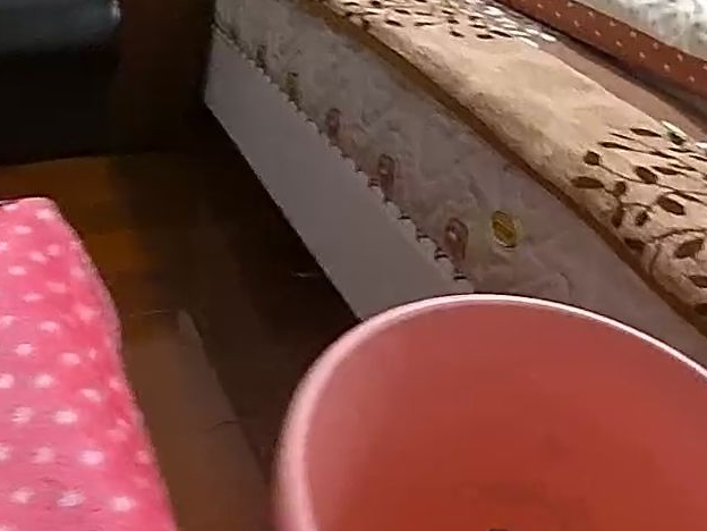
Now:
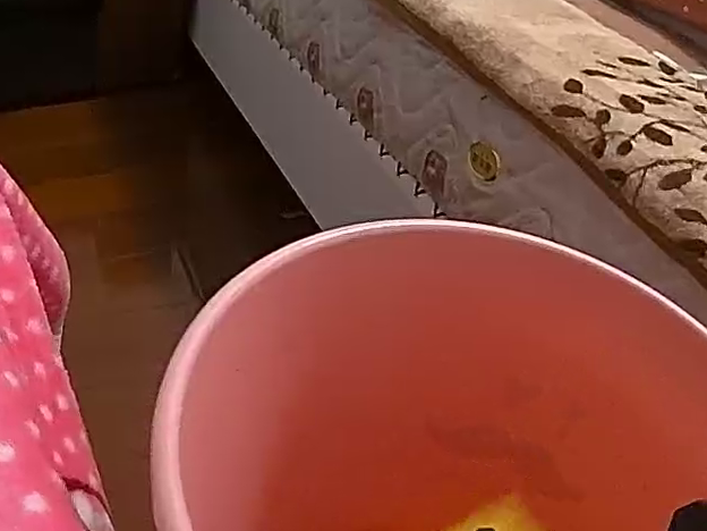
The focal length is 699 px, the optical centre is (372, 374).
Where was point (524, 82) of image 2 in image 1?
[544, 154]
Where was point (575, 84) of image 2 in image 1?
[593, 156]
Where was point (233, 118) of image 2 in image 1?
[245, 177]
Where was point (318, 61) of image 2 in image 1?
[338, 127]
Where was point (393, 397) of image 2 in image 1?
[449, 454]
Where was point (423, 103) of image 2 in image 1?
[443, 171]
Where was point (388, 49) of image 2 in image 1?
[409, 117]
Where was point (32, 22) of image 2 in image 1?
[49, 75]
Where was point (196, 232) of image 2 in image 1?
[212, 289]
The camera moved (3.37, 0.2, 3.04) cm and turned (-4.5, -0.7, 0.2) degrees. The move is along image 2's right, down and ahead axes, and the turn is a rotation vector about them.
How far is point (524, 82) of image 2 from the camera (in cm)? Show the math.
In image 1: (544, 154)
Lens distortion: too large to triangulate
Depth ≈ 53.7 cm
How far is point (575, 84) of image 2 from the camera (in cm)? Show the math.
In image 1: (593, 156)
Lens distortion: too large to triangulate
Depth ≈ 51.8 cm
